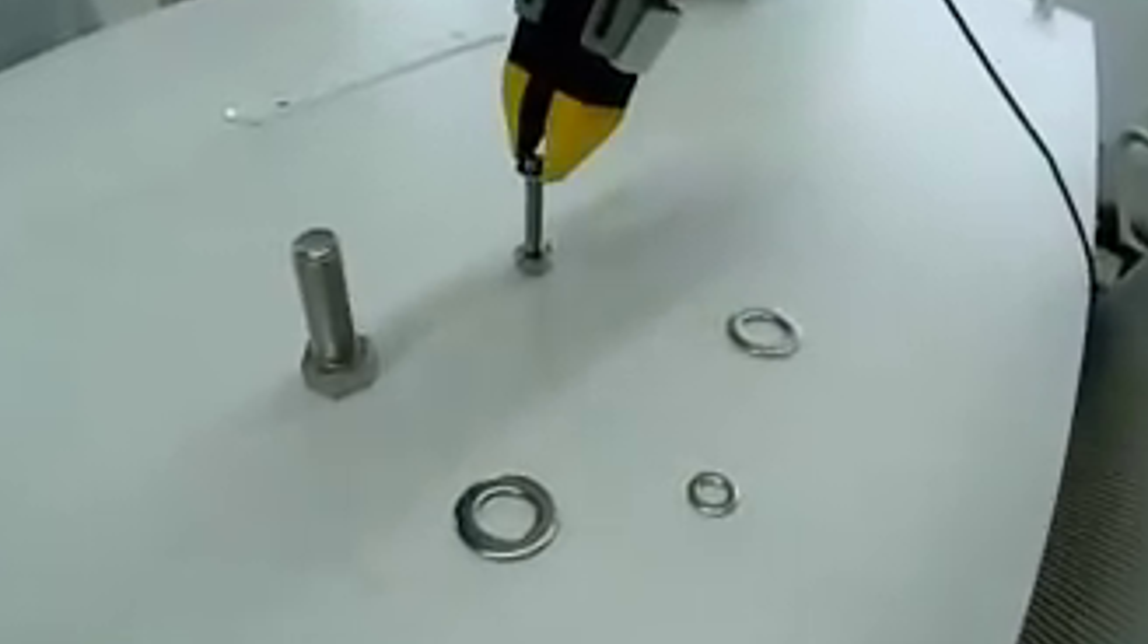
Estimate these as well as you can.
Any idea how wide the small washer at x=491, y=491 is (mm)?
34 mm
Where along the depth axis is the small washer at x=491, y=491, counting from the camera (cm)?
25.8 cm
